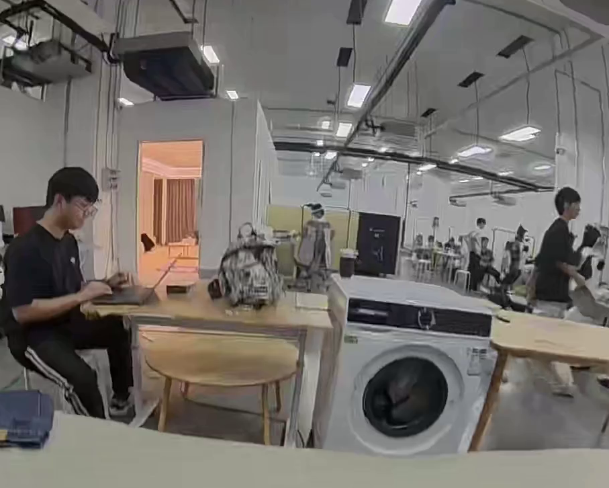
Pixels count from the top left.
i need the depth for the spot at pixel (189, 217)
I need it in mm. 6585 mm
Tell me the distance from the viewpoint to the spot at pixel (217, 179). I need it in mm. 6127 mm
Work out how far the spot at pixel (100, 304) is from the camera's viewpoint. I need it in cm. 134 cm
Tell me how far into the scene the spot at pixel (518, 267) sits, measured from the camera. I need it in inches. 242 in
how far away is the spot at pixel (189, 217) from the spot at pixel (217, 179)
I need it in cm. 96 cm
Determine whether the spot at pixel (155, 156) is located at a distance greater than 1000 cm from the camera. no
